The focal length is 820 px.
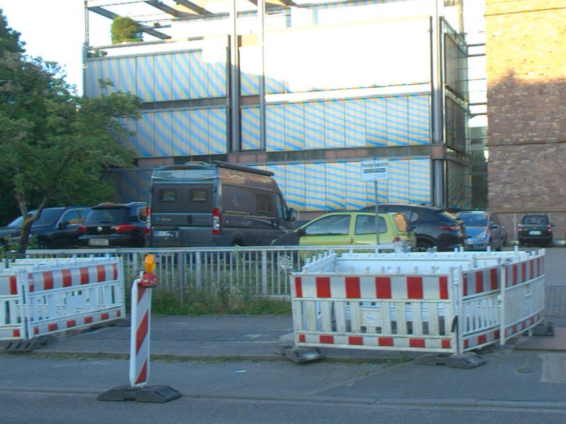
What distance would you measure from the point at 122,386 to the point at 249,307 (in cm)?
601

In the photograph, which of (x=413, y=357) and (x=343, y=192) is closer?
(x=413, y=357)

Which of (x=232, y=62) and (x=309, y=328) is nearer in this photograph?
(x=309, y=328)

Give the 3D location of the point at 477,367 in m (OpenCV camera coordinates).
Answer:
(2.23, 1.70, 9.20)

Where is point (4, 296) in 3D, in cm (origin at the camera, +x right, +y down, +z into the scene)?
(-392, 114, 1198)

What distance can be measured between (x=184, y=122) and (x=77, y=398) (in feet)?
161

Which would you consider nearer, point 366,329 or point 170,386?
point 170,386

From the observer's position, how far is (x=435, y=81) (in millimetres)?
50804

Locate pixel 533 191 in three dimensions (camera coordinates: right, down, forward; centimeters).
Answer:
(1514, -121, 4835)

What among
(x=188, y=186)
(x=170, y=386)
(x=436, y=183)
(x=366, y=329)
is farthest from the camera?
(x=436, y=183)

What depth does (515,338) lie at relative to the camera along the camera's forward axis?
38.0 feet

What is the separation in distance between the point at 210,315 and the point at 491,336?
6359 millimetres

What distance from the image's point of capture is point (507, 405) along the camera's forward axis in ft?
25.1

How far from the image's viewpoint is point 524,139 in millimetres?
48575

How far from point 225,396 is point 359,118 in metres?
44.6

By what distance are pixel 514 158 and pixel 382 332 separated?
3922 centimetres

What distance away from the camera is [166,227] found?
20171 millimetres

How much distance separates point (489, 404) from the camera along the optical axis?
771 centimetres

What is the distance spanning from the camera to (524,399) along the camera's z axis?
7.80 meters

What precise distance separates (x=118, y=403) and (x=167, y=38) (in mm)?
65511

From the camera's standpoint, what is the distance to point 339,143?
173ft

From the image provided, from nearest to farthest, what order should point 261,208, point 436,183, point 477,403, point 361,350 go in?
1. point 477,403
2. point 361,350
3. point 261,208
4. point 436,183

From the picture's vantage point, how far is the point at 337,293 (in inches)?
393
